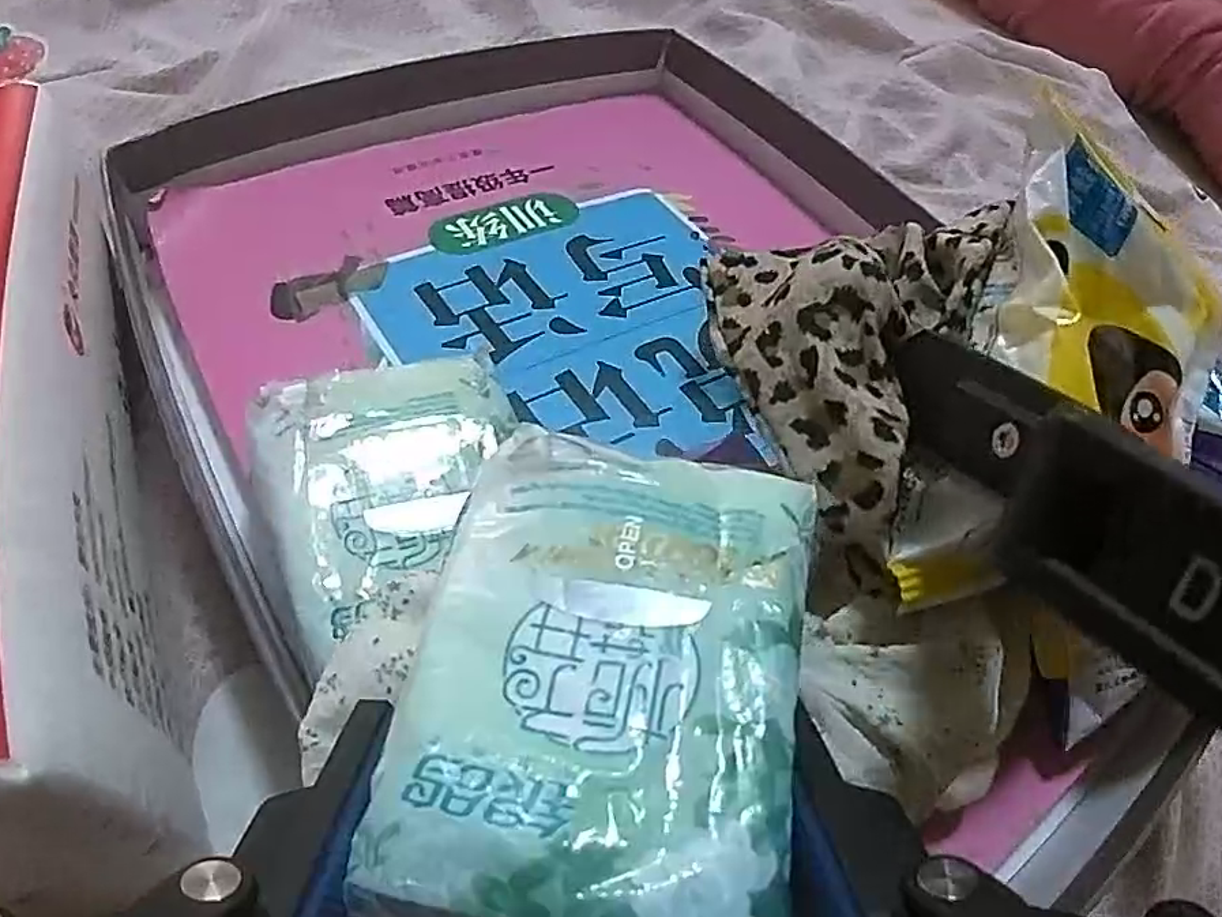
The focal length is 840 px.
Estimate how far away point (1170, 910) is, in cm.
6.2
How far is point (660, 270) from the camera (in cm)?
25.0
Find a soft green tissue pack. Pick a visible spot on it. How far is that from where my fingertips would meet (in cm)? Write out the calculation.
Where the fingertips would meet: pixel (581, 713), depth ≈ 13.1 cm
Soft green tissue pack: pixel (582, 782), depth ≈ 8.8 cm
Forward = object depth - fingertip depth = 8.8 - 13.1 = -4.3 cm
Right of the fingertips ≈ 0.0 cm
Down from the fingertips ≈ -0.3 cm
Distance = √(forward² + right² + down²) = √((-4.3)² + 0.0² + (-0.3)²) = 4.3 cm
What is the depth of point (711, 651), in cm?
10.0
